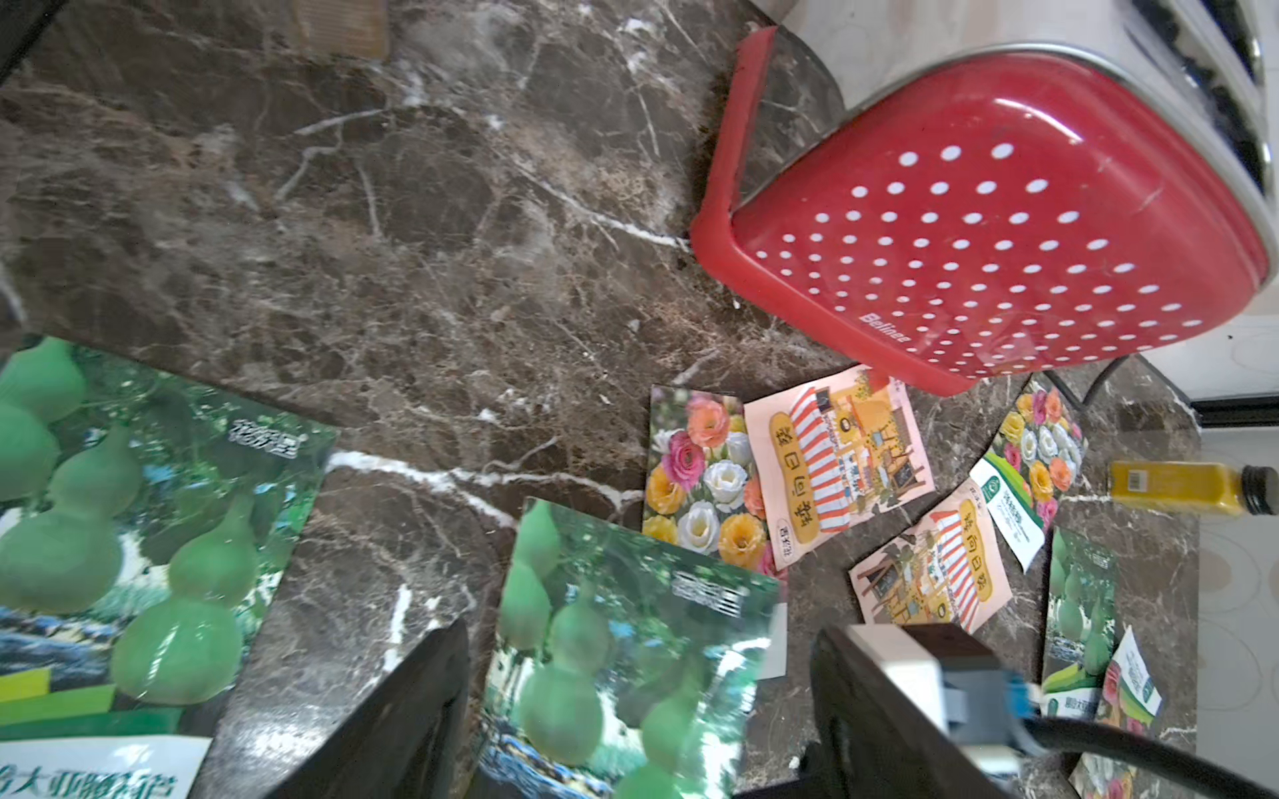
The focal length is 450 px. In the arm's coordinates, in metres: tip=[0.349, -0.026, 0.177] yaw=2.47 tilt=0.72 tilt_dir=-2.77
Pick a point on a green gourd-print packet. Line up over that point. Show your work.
Green gourd-print packet: pixel (162, 478)
Where the gripper would land: (513, 538)
Offset right in the image ≈ -0.148 m
Offset up in the image ≈ 0.033 m
Image right, in the arm's axes = (cos(yaw), sin(yaw)) = (cos(2.47), sin(2.47)) = (-0.783, 0.622)
Image up, in the arm's axes = (-sin(yaw), cos(yaw)) = (-0.622, -0.783)
Move = offset right × image right + offset up × image up = -0.148 × (-0.783, 0.622) + 0.033 × (-0.622, -0.783) = (0.095, -0.118) m
Goal = tip + move = (0.349, -0.026) + (0.095, -0.118) = (0.444, -0.144) m
Length of the move = √(0.095² + (-0.118)²) = 0.151 m
Lined up to begin with (within 0.02 m)? 0.151 ≥ 0.02, so no
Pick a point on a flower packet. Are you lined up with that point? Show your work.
Flower packet: pixel (841, 461)
Where the gripper would land: (513, 538)
Offset right in the image ≈ 0.244 m
Offset up in the image ≈ 0.039 m
Image right, in the arm's axes = (cos(yaw), sin(yaw)) = (cos(2.47), sin(2.47)) = (-0.783, 0.622)
Image up, in the arm's axes = (-sin(yaw), cos(yaw)) = (-0.622, -0.783)
Move = offset right × image right + offset up × image up = 0.244 × (-0.783, 0.622) + 0.039 × (-0.622, -0.783) = (-0.215, 0.121) m
Goal = tip + move = (0.349, -0.026) + (-0.215, 0.121) = (0.134, 0.095) m
Length of the move = √((-0.215)² + 0.121²) = 0.247 m
Lined up (within 0.02 m)? 0.247 ≥ 0.02, so no
